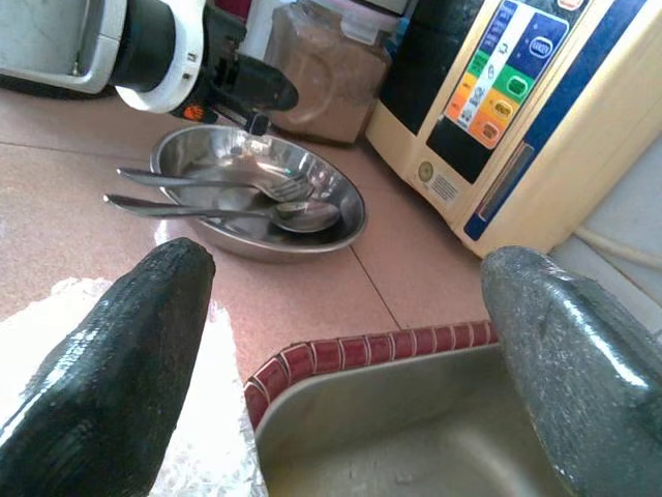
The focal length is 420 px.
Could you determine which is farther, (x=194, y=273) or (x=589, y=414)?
(x=194, y=273)

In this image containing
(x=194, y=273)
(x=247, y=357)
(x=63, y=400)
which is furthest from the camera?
(x=247, y=357)

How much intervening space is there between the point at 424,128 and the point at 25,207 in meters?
0.340

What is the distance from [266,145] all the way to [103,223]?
15.9 cm

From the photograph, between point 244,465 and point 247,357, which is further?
point 247,357

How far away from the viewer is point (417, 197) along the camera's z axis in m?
0.453

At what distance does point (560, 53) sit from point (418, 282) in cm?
19.9

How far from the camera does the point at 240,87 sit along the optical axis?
255mm

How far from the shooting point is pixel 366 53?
406 millimetres

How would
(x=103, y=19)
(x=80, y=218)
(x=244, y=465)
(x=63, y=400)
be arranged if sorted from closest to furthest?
(x=63, y=400) < (x=244, y=465) < (x=103, y=19) < (x=80, y=218)

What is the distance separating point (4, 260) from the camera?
22.1 cm

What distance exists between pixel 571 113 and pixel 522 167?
0.050m

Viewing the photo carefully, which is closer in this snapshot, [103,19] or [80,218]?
[103,19]

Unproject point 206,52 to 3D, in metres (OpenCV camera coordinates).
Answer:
(-0.068, -0.104, 0.228)

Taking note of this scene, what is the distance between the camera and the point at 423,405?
12.67 inches

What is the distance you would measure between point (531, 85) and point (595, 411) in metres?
0.313

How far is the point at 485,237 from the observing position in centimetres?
35.5

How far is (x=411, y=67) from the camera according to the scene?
43.7 cm

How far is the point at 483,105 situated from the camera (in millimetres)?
351

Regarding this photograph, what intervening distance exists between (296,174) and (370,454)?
242 millimetres

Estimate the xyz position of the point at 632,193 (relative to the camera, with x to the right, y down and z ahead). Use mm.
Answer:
(300, -45, 399)

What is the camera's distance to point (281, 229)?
318 millimetres

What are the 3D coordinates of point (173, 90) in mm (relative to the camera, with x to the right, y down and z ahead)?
(-84, -81, 223)
